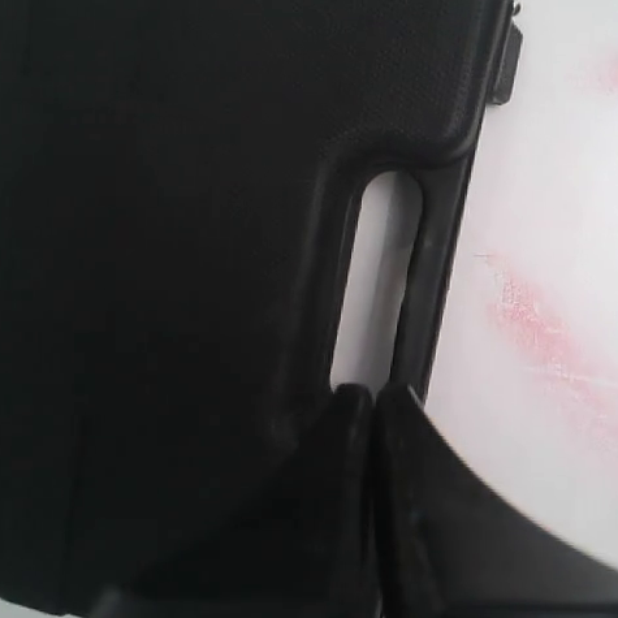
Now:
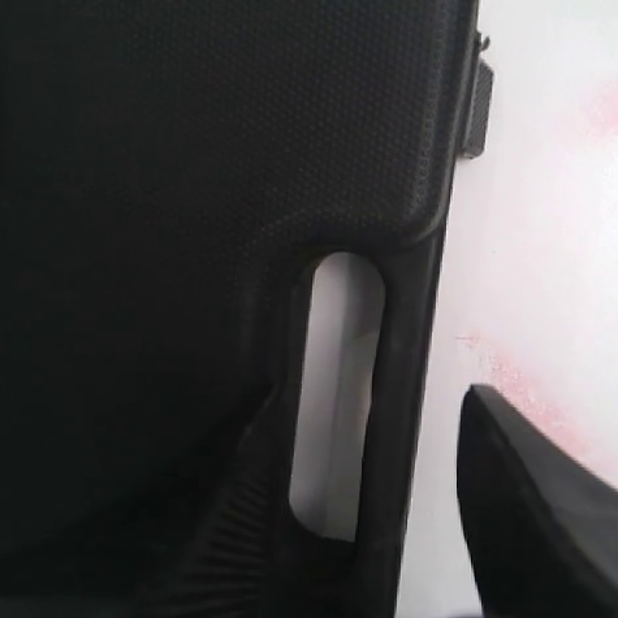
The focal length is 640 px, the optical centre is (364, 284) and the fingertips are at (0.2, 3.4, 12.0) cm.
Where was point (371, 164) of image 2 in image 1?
[421, 91]
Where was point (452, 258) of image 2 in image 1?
[477, 189]
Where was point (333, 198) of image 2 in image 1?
[390, 117]
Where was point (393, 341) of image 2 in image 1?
[426, 240]
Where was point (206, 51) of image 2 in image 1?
out of view
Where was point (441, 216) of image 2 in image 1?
[472, 140]
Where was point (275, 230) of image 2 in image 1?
[342, 139]
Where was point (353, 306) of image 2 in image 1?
[394, 219]
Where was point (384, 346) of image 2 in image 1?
[418, 245]
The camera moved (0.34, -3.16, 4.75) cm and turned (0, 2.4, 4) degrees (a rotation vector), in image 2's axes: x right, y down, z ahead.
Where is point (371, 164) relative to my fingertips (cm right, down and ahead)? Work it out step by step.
Match in image 1: (421, 91)
Lens distortion: small
With the camera's turn undone = (421, 91) rotated by (0, -2.4, -4) degrees = (381, 89)
Parallax in y = 89 - 164 = -75 px
Pixels from centre = 89 - 284 = -195 px
Depth = (focal length · move down - pixels from centre · move ahead) / parallax = (640 · (-3.16) - (-195) · 4.75) / (-75) = (-2022.4 - (-926.25)) / (-75) = -1096.15 / (-75) = 14.6 cm
Right of the camera = (x - centre x) · depth / focal length = (371 - 364) · 14.6 / 640 = 0.2 cm
Down from the camera = (y - centre y) · depth / focal length = (164 - 284) · 14.6 / 640 = -2.7 cm
From the fingertips = (right, down, depth) - fingertips = (0.2, -2.7, 14.6) - (0.2, 3.4, 12.0) = (0.0, -6.1, 2.6) cm
Between the fingers? no
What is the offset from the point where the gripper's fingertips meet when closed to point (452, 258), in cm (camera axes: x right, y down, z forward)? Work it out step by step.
Match in image 1: (477, 189)
Lens distortion: small
With the camera's turn undone = (477, 189) rotated by (0, -2.4, -4) degrees = (443, 183)
Parallax in y = 183 - 258 = -75 px
Pixels from centre = 183 - 284 = -101 px
Depth = (focal length · move down - pixels from centre · move ahead) / parallax = (640 · (-3.16) - (-101) · 4.75) / (-75) = (-2022.4 - (-479.75)) / (-75) = -1542.65 / (-75) = 20.6 cm
Right of the camera = (x - centre x) · depth / focal length = (452 - 364) · 20.6 / 640 = 2.8 cm
Down from the camera = (y - centre y) · depth / focal length = (258 - 284) · 20.6 / 640 = -0.8 cm
From the fingertips = (right, down, depth) - fingertips = (2.8, -0.8, 20.6) - (0.2, 3.4, 12.0) = (2.6, -4.2, 8.6) cm
Between the fingers? no
